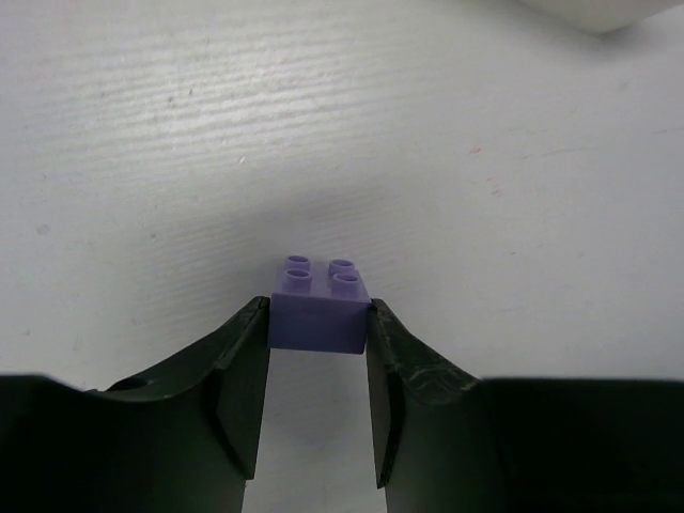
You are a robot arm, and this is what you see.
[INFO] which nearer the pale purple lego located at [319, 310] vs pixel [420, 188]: the pale purple lego located at [319, 310]
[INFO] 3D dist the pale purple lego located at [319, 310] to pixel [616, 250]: 17 centimeters
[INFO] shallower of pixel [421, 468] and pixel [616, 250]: pixel [421, 468]
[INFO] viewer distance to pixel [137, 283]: 17 centimeters
